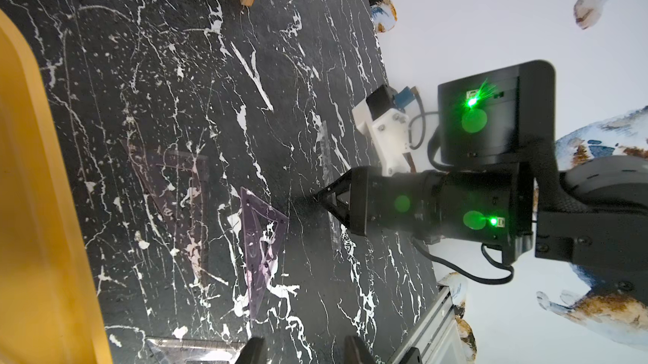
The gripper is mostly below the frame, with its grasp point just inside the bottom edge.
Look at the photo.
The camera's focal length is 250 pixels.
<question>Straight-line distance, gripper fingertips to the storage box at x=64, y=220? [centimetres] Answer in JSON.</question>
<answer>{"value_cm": 13.0}</answer>
